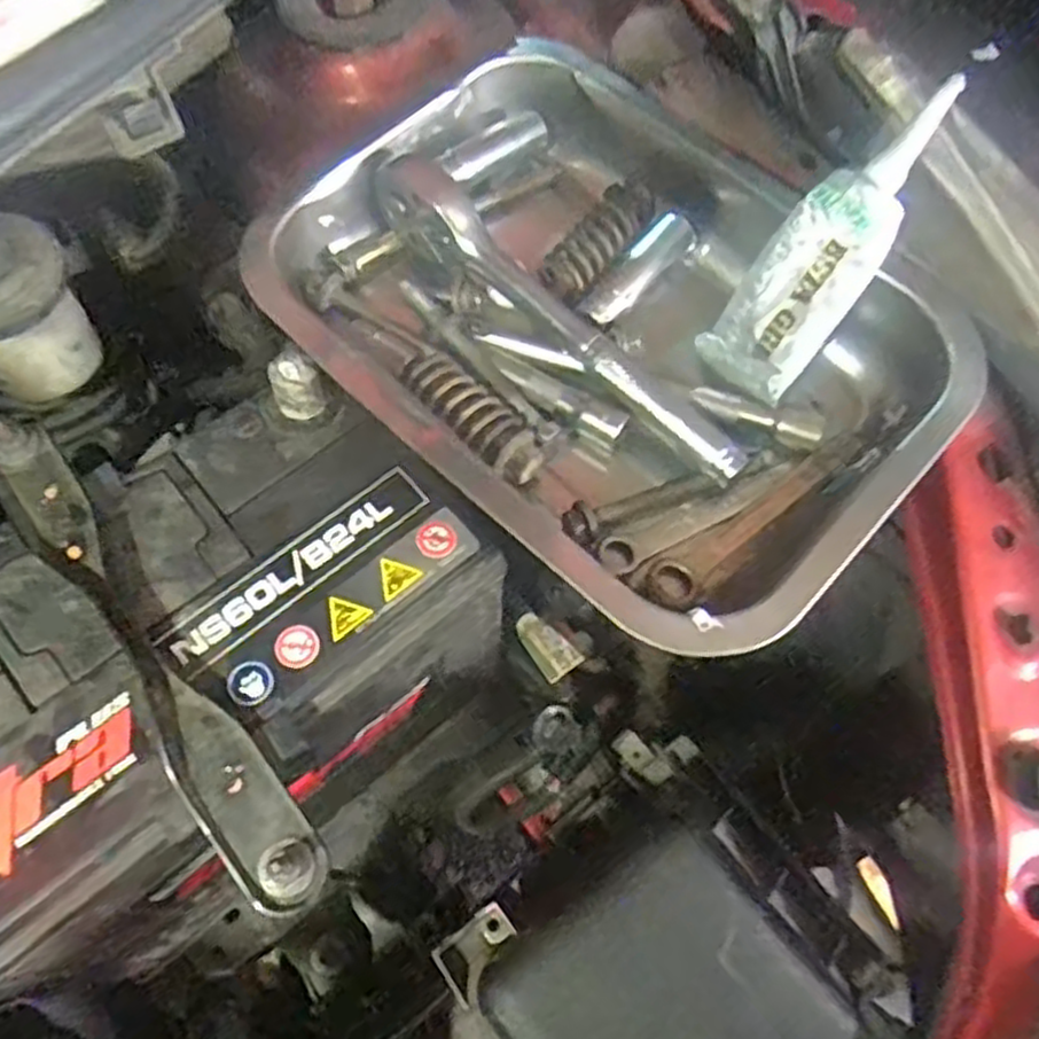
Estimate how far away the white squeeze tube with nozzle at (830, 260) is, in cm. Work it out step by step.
Edges: (964, 73), (729, 384)
True size ≈ 14.8 cm
Size in the image = √((964 − 729)² + (384 − 73)²) = 390 px
Focal length ≈ 850 px
Distance = focal length × true size / size in the image = 850 × 14.8 / 390 = 32.3 cm
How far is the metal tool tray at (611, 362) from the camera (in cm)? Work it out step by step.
Edges: (392, 125), (872, 539)
True size ≈ 24.8 cm
Size in the image = √((872 − 392)² + (539 − 125)²) = 634 px
Distance = focal length × true size / size in the image = 850 × 24.8 / 634 = 33.2 cm
